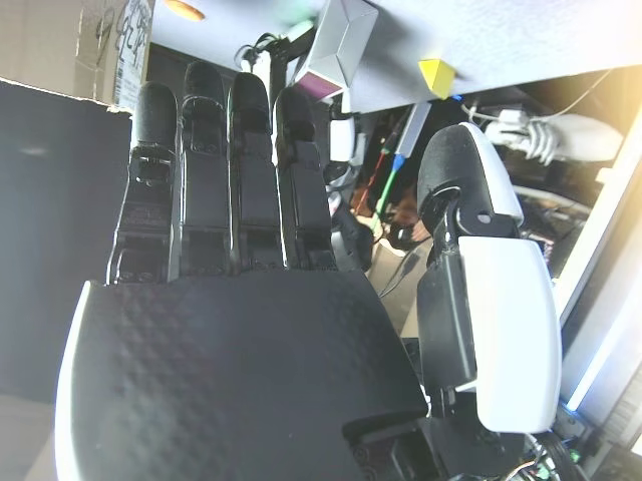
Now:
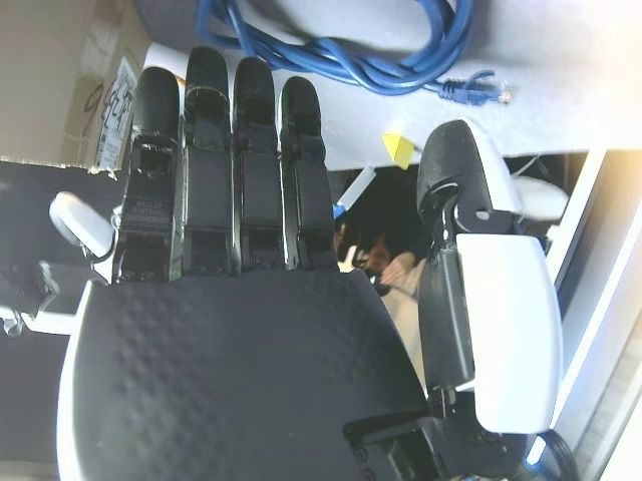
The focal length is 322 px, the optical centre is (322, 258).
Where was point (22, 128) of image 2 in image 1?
[30, 50]
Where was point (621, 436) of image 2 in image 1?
out of view
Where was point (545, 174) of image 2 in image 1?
[597, 111]
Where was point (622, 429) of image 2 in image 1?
out of view
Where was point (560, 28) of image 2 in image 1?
out of view
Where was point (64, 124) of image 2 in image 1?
[76, 51]
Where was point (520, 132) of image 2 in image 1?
[584, 44]
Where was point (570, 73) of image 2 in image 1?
out of view
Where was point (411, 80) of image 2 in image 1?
out of view
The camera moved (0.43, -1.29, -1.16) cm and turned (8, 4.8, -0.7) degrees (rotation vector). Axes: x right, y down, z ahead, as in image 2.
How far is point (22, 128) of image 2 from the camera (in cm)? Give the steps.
Same point in image 1: (30, 50)
Lens distortion: too large to triangulate
Estimated depth ~ 13.8 cm
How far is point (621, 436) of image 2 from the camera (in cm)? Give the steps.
Same point in image 1: out of view, so can't triangulate
Estimated depth ~ 32.1 cm
